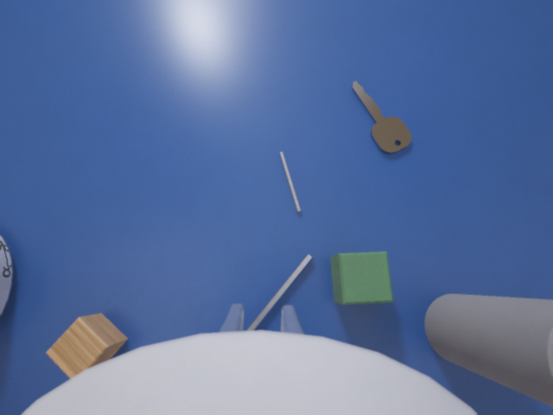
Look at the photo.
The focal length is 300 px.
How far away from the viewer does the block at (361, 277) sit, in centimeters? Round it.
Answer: 15 centimeters
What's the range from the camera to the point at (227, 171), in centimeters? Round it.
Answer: 19 centimeters
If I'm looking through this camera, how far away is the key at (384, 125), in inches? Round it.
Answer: 8 inches
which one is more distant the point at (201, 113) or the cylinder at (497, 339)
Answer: the point at (201, 113)
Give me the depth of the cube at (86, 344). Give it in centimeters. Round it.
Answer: 14 centimeters
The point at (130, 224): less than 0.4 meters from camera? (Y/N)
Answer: Y
